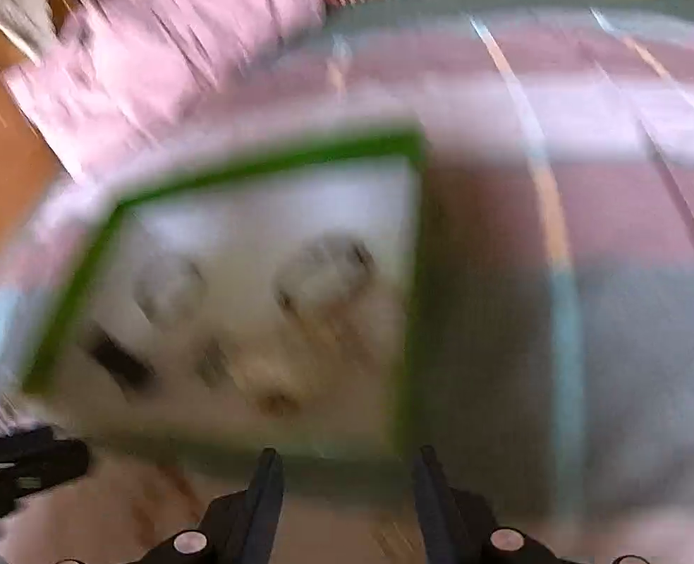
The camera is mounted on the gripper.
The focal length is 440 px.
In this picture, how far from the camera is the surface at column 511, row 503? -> 17.6 cm.
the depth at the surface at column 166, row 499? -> 22.9 cm.
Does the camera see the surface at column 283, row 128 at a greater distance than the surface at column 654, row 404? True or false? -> True.
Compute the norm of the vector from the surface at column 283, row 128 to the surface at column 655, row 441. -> 45.5 cm.
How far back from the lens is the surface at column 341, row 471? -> 19.1 cm.
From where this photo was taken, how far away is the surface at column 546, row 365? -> 21.6 cm.
